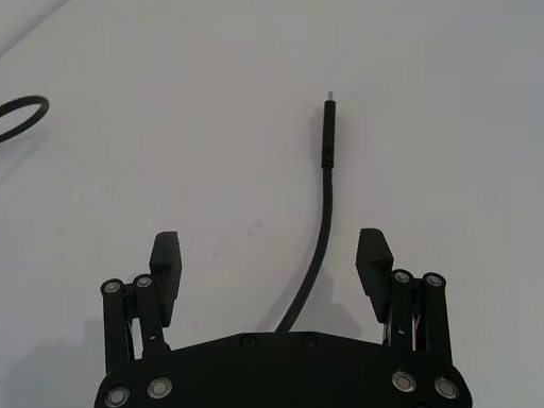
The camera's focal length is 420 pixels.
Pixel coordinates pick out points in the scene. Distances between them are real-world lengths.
direct distance the spot at pixel (490,257)–the spot at pixel (409,384): 0.15m
the spot at pixel (434,250) distance to camera: 0.23m
estimated depth of the spot at pixel (409,384): 0.10m
